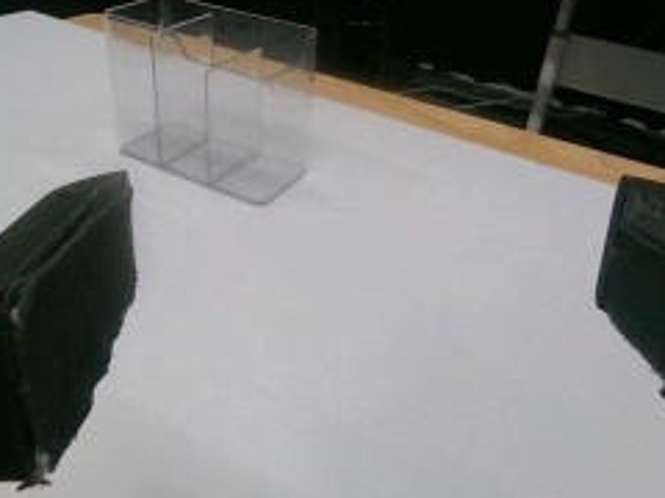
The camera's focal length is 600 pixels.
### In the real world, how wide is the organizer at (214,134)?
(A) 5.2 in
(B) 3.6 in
A

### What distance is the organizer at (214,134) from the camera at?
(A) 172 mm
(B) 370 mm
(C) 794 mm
B

